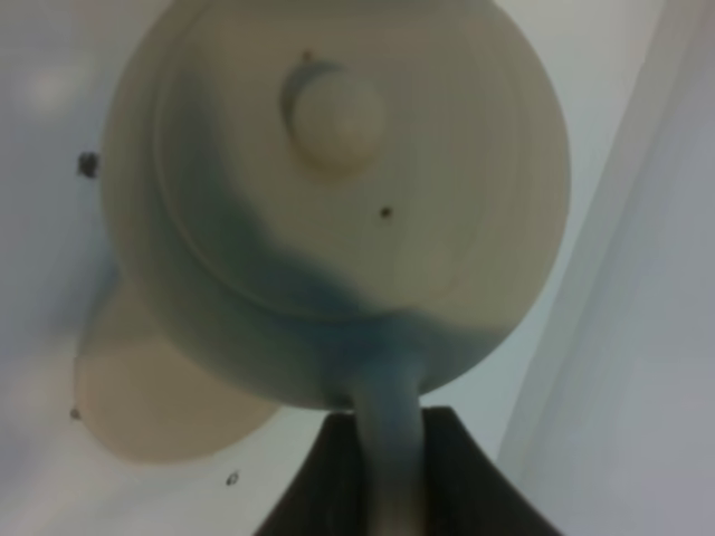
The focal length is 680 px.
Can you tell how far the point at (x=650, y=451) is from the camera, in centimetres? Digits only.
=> 49.7
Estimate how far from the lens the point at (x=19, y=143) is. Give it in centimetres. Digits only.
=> 18.1
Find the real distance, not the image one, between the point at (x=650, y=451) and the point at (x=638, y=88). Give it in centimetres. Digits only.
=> 25.6
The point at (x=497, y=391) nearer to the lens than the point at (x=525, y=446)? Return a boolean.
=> true
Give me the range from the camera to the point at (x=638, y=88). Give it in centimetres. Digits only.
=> 44.6
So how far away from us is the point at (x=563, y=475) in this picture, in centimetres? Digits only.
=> 55.6
